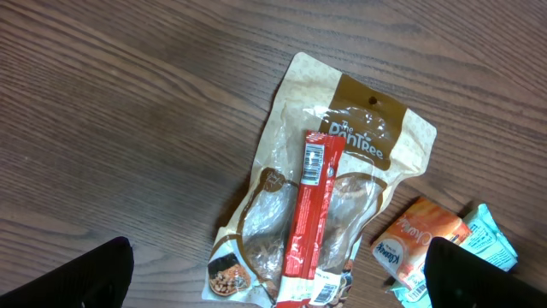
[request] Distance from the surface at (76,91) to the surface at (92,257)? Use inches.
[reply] 7.7 in
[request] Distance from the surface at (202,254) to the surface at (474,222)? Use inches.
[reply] 10.6 in
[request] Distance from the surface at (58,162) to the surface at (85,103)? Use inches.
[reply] 2.2 in
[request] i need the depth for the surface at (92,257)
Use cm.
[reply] 7.7 cm
